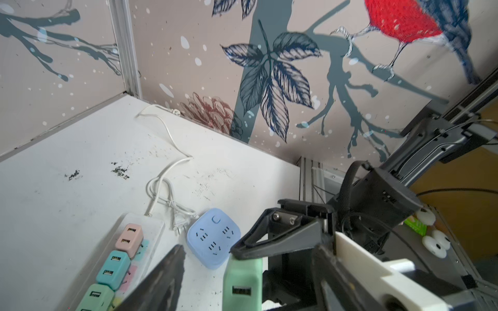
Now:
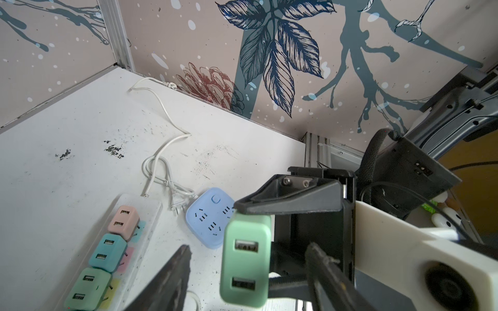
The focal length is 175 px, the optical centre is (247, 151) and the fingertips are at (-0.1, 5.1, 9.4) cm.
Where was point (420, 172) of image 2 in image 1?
[387, 200]
